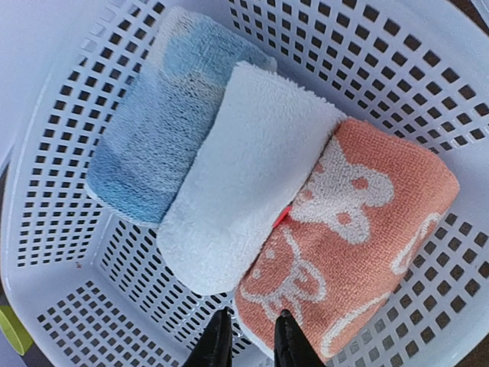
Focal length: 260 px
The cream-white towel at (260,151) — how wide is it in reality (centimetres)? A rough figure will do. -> 5 cm
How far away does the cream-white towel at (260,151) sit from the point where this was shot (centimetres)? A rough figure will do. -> 11 cm
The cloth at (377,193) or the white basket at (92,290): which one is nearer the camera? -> the cloth
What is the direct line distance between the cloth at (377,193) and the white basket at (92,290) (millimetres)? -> 271 mm
